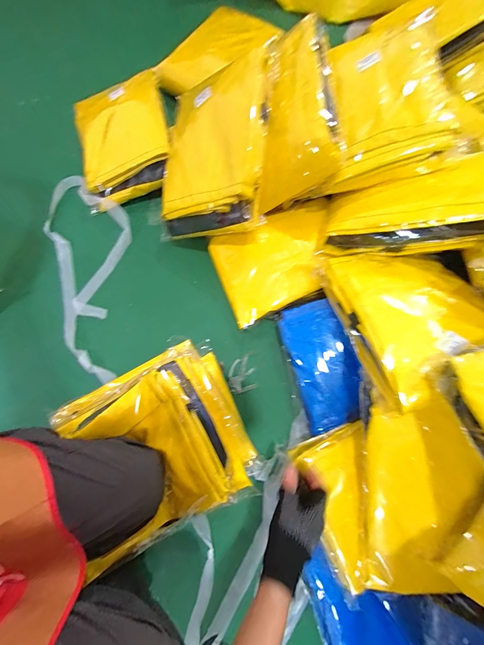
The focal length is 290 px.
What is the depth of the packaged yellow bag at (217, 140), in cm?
60.2
